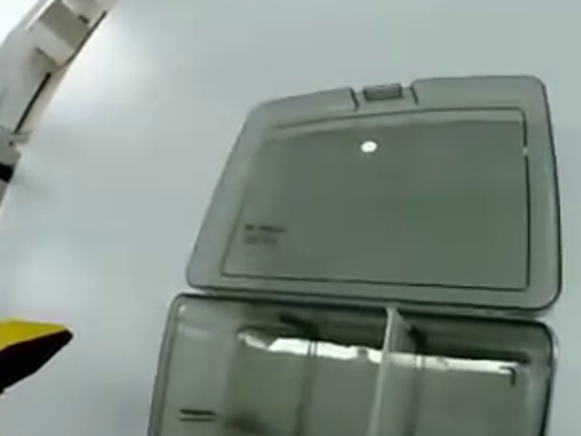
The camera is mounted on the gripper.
Question: How far away from the viewer does pixel (434, 141) sit? Tell me briefly.
Answer: Maybe 17.4 cm.

Question: Say whether pixel (258, 308) is located less than 13 cm from the camera that shot this.
Answer: No.

Question: delta depth the open plastic box at pixel (195, 400) vs pixel (457, 330)? Tell me briefly.
Answer: Looks like 4.7 cm.

Question: Measure the open plastic box at pixel (195, 400) to pixel (258, 308), straight line. Tell me briefly.
Answer: About 5.9 cm apart.

Question: Which is further off, pixel (50, 198) or pixel (36, 395)? Tell me briefly.
Answer: It's pixel (50, 198).

